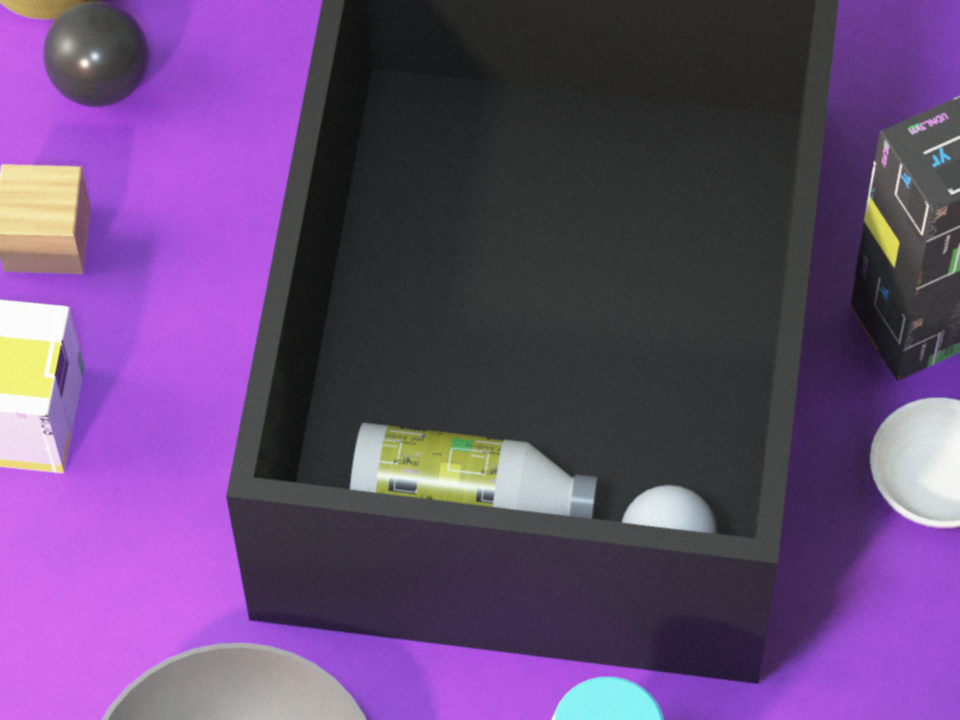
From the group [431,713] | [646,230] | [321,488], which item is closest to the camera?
[321,488]

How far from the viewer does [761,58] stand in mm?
2068

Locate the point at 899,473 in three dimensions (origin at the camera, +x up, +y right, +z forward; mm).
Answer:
(-68, 250, 2000)

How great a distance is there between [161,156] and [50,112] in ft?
0.26

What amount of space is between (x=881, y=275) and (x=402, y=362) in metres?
0.30

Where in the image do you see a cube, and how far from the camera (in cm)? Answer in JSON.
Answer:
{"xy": [43, 219], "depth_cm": 203.8}

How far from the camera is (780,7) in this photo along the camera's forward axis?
2.02 meters

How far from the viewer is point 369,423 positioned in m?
1.97

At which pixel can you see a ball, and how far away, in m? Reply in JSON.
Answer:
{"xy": [95, 54], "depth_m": 2.079}

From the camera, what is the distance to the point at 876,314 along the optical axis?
6.614 feet

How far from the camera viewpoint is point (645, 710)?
5.839 ft

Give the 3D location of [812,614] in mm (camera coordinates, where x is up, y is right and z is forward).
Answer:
(-149, 195, 1963)

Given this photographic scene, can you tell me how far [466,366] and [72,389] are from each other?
23.8cm

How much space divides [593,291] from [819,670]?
0.28 metres

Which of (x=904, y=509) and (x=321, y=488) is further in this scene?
(x=904, y=509)

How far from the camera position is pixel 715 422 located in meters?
2.02

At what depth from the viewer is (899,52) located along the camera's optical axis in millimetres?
2144

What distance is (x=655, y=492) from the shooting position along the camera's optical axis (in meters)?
1.94
